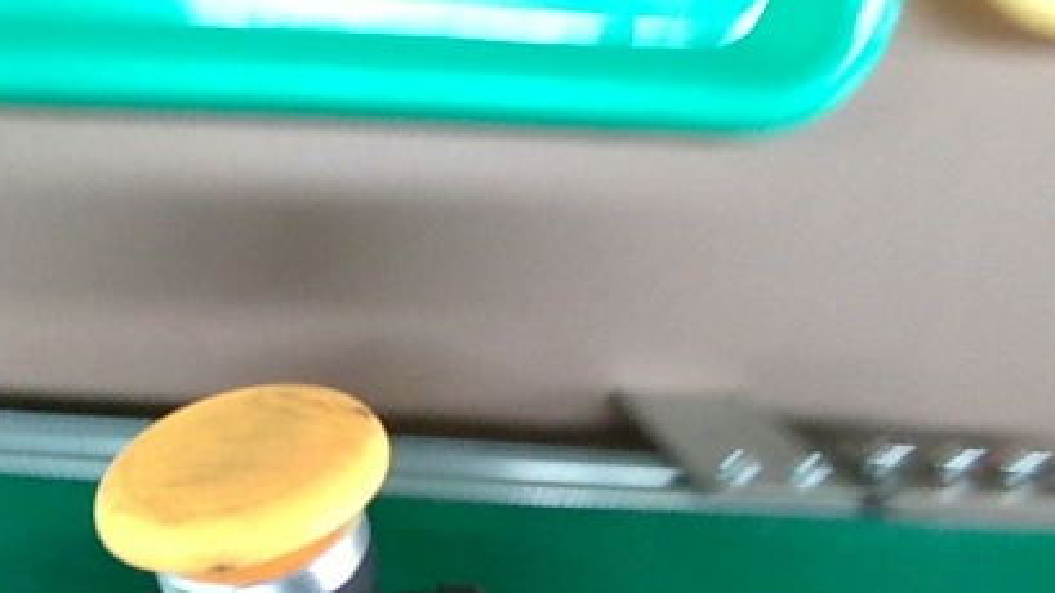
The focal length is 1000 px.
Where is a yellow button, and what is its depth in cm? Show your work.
Position in the image: (246, 480)
Endpoints: (95, 524), (388, 451)
Apparent size = sqrt((388 - 95)^2 + (524 - 451)^2) = 302 px
Physical size: about 3.9 cm
Depth = focal length * physical size / apparent size = 1000 * 3.9 / 302 = 12.9 cm
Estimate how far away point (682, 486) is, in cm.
20.5
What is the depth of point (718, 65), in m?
0.235
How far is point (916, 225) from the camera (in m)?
0.256
